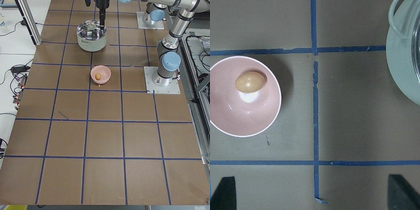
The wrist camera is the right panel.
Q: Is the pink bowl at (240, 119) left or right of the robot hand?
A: left
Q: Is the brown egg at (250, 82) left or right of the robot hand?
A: left
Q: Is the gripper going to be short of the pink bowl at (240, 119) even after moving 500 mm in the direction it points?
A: No.
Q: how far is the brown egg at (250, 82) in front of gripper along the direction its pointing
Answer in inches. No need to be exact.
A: 13
